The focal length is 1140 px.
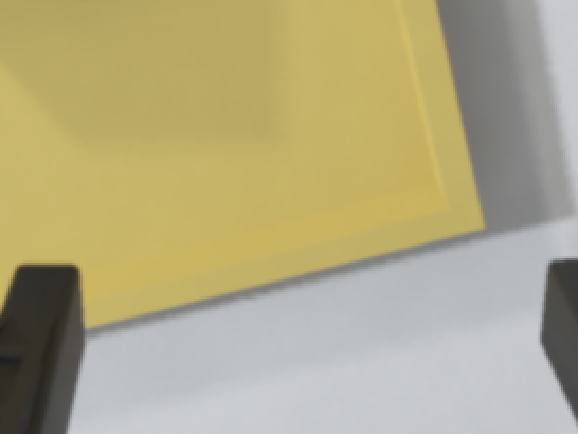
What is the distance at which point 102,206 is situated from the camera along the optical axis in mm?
199

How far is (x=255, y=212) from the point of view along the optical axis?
0.202 m

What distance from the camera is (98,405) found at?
0.222 metres

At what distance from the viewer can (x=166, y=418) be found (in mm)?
224

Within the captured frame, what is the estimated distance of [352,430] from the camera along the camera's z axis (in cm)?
22.9

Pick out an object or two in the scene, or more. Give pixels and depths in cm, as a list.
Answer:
- tray [51,102]: 18.9 cm

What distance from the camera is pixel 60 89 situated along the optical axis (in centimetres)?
18.8

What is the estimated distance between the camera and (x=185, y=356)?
218mm
